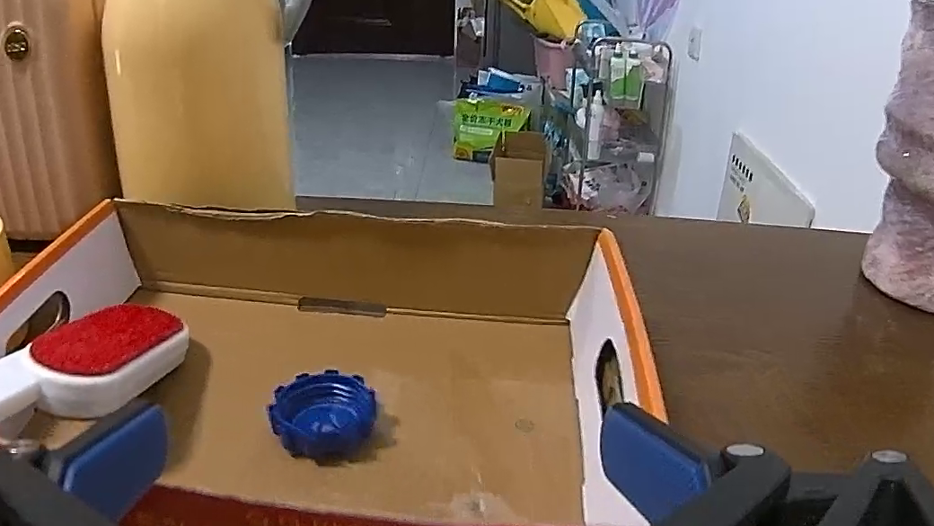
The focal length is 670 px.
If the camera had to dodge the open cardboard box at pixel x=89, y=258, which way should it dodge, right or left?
right
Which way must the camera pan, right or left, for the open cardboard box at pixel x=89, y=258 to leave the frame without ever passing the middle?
right
